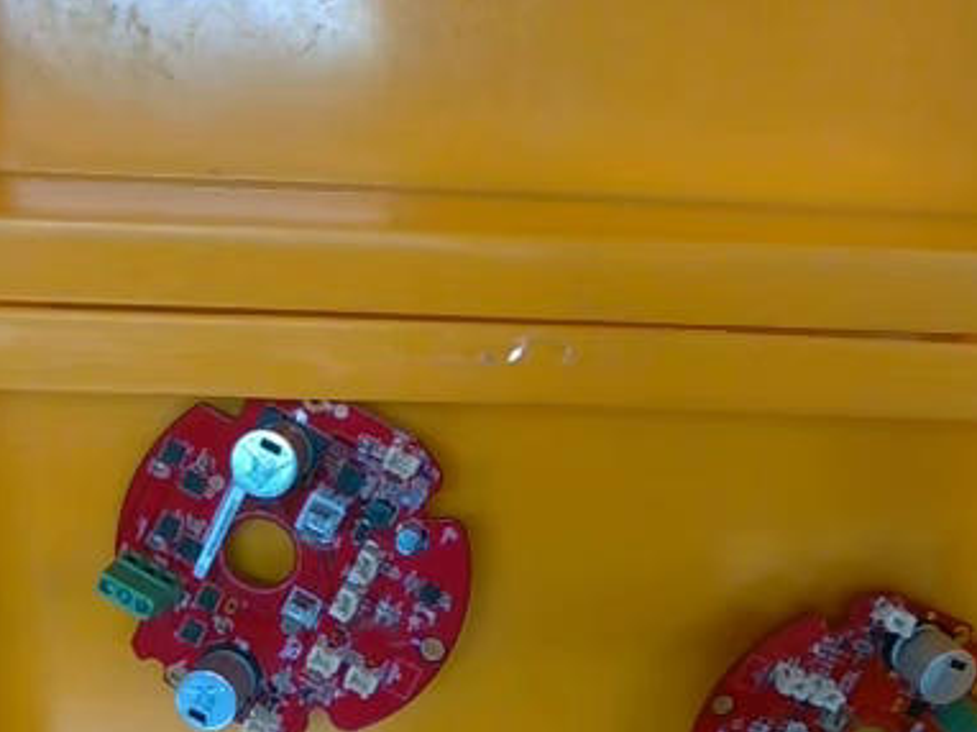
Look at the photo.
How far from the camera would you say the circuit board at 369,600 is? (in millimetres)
Roughly 255 millimetres.
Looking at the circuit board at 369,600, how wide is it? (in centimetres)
Probably around 9.0 centimetres.
